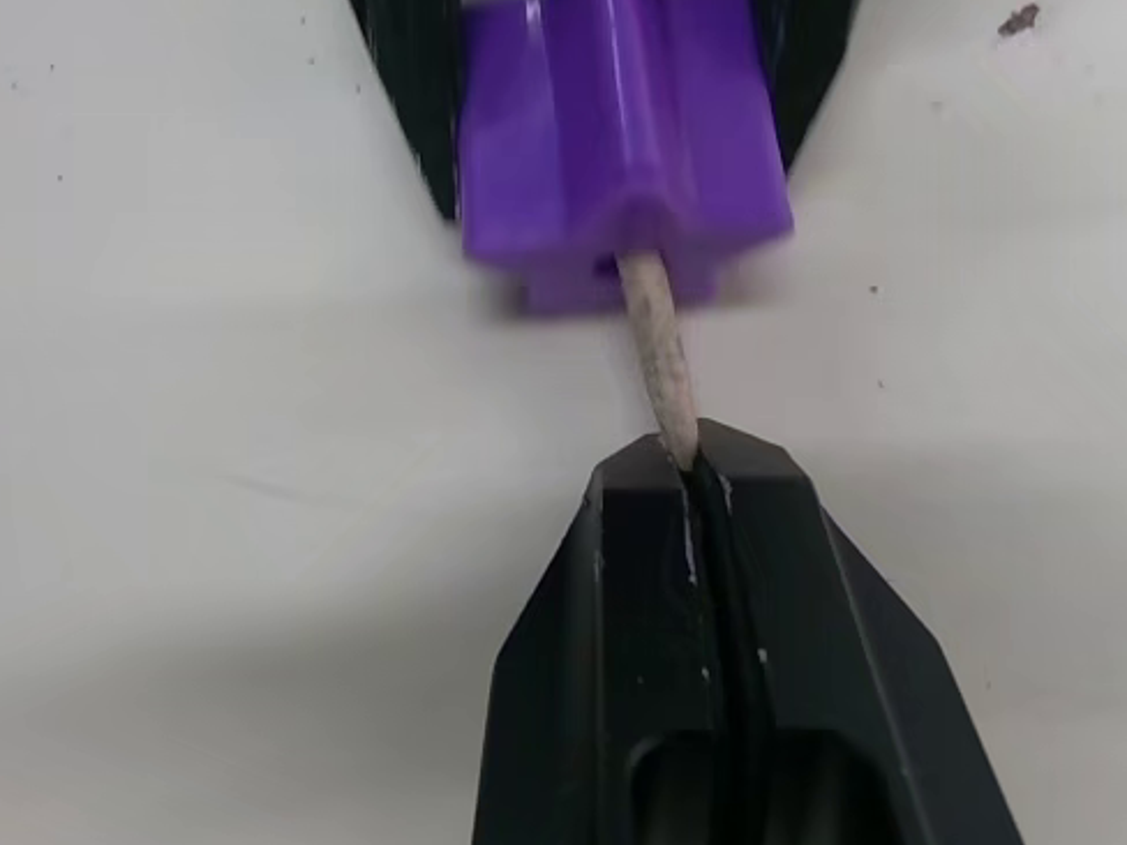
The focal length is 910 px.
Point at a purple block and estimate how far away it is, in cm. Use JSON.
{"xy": [620, 132], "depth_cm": 8.3}
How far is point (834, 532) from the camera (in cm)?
7.3
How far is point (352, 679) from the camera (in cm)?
9.4
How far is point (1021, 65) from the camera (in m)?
0.119
